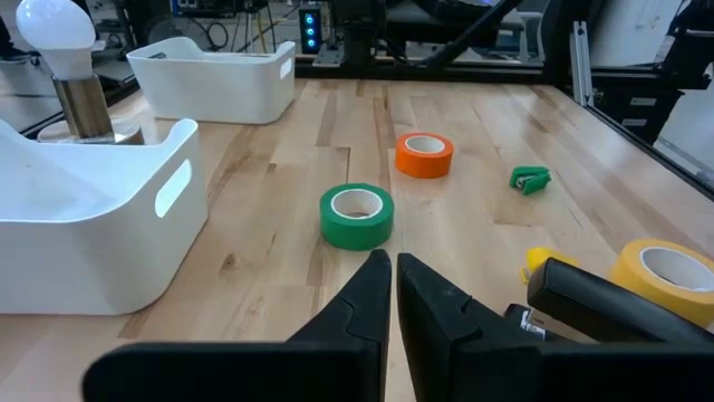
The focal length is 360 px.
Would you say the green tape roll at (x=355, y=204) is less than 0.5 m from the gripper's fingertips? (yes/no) Yes
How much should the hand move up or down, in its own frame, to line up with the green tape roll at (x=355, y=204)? Down 0.053 m
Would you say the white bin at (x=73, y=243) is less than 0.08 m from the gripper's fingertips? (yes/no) No
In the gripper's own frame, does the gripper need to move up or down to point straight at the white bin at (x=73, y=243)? Down
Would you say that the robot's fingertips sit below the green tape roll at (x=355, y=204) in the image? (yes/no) Yes
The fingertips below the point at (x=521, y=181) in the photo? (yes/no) Yes
